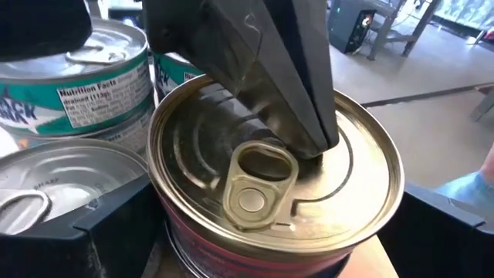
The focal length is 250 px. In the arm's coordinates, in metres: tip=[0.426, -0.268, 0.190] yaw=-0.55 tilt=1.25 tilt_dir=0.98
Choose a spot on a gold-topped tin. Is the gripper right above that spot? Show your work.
Gold-topped tin: at (270, 177)
Going straight down, the gripper lands at: (270, 182)
Gap right in the image ~ -0.006 m
Gap up in the image ~ -0.018 m
Image right, in the arm's axes = (cos(yaw), sin(yaw)) = (cos(-0.55), sin(-0.55)) = (0.853, -0.523)
Image up, in the arm's axes = (-sin(yaw), cos(yaw)) = (0.523, 0.853)
Move = gap right * image right + gap up * image up = -0.006 * (0.853, -0.523) + (-0.018) * (0.523, 0.853) = (-0.015, -0.012) m
New position = tip + move = (0.426, -0.268) + (-0.015, -0.012) = (0.411, -0.280) m
Length of the move = sqrt((-0.015)**2 + (-0.012)**2) = 0.019 m
Lined up (within 0.02 m)? 0.019 < 0.02, so yes
